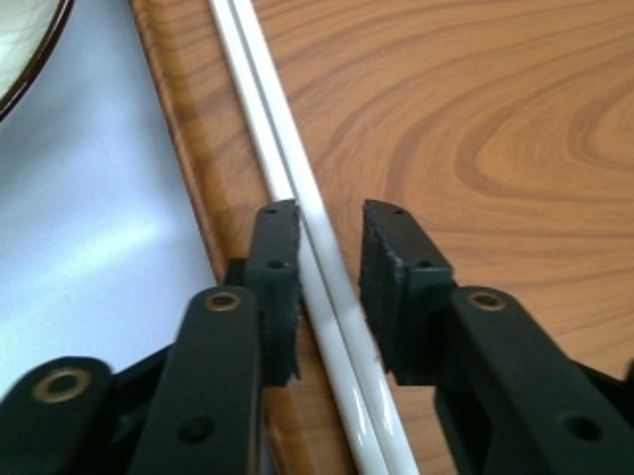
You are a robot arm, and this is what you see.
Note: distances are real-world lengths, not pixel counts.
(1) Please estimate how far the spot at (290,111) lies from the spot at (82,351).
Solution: It's about 8.2 centimeters.
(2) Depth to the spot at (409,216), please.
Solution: The spot at (409,216) sits about 9.2 centimeters away.
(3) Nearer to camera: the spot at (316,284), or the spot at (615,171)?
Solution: Closer: the spot at (316,284)
